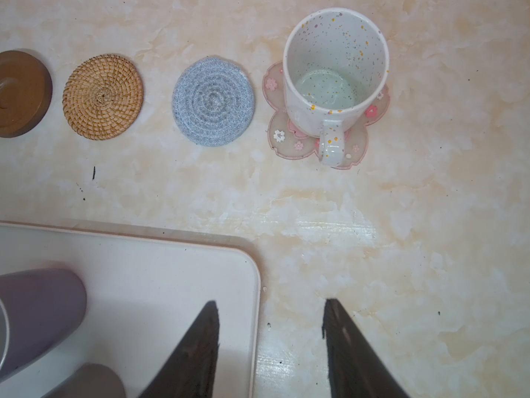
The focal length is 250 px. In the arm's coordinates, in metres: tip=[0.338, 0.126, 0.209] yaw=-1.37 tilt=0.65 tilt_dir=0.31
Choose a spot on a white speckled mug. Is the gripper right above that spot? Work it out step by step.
White speckled mug: at (335, 58)
Where the gripper would land: (281, 251)
Gap right in the image ≈ 0.063 m
Gap up in the image ≈ 0.197 m
Image right, in the arm's axes = (cos(yaw), sin(yaw)) = (cos(-1.37), sin(-1.37)) = (0.199, -0.980)
Image up, in the arm's axes = (-sin(yaw), cos(yaw)) = (0.980, 0.199)
Move = gap right × image right + gap up × image up = 0.063 × (0.199, -0.980) + 0.197 × (0.980, 0.199) = (0.206, -0.023) m
New position = tip + move = (0.338, 0.126) + (0.206, -0.023) = (0.544, 0.103) m
Length of the move = √(0.206² + (-0.023)²) = 0.207 m
Lined up (within 0.02 m)? 0.207 ≥ 0.02, so no
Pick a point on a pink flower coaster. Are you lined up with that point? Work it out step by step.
Pink flower coaster: at (293, 145)
Where the gripper would land: (281, 251)
Gap right in the image ≈ 0.015 m
Gap up in the image ≈ 0.116 m
Image right, in the arm's axes = (cos(yaw), sin(yaw)) = (cos(-1.37), sin(-1.37)) = (0.199, -0.980)
Image up, in the arm's axes = (-sin(yaw), cos(yaw)) = (0.980, 0.199)
Move = gap right × image right + gap up × image up = 0.015 × (0.199, -0.980) + 0.116 × (0.980, 0.199) = (0.117, 0.008) m
New position = tip + move = (0.338, 0.126) + (0.117, 0.008) = (0.455, 0.134) m
Length of the move = √(0.117² + 0.008²) = 0.117 m
Lined up (within 0.02 m)? 0.117 ≥ 0.02, so no
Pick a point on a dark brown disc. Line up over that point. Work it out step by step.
Dark brown disc: at (8, 100)
Where the gripper would land: (281, 251)
Gap right in the image ≈ -0.359 m
Gap up in the image ≈ 0.178 m
Image right, in the arm's axes = (cos(yaw), sin(yaw)) = (cos(-1.37), sin(-1.37)) = (0.199, -0.980)
Image up, in the arm's axes = (-sin(yaw), cos(yaw)) = (0.980, 0.199)
Move = gap right × image right + gap up × image up = -0.359 × (0.199, -0.980) + 0.178 × (0.980, 0.199) = (0.103, 0.387) m
New position = tip + move = (0.338, 0.126) + (0.103, 0.387) = (0.441, 0.513) m
Length of the move = √(0.103² + 0.387²) = 0.400 m
Lined up before the move (within 0.02 m)? 0.400 ≥ 0.02, so no
